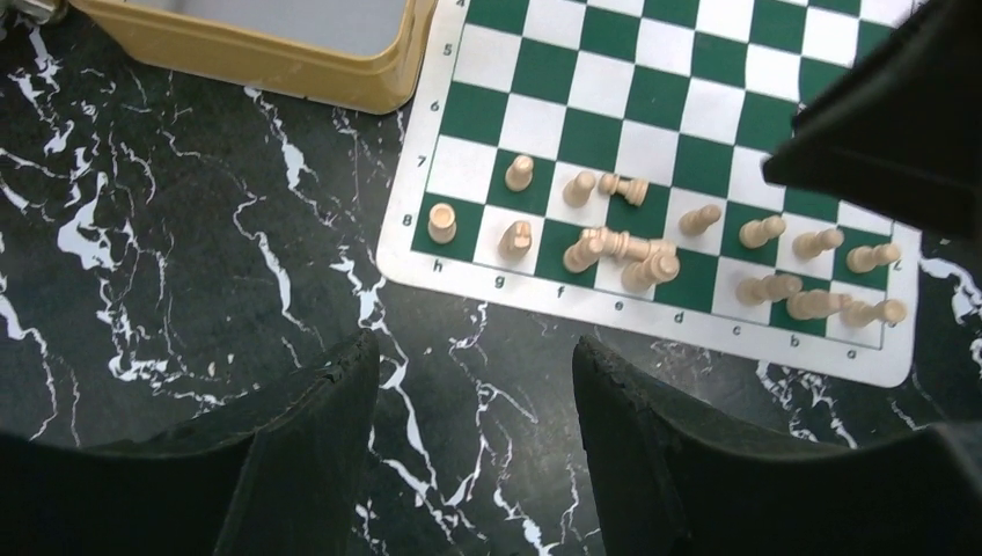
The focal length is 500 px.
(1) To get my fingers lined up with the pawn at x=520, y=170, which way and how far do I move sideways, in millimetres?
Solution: Right by 24 millimetres
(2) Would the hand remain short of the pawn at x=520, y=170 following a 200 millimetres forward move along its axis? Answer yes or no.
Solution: No
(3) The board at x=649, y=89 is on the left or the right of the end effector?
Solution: Right
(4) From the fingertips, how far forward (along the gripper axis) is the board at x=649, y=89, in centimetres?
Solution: 21.5 centimetres
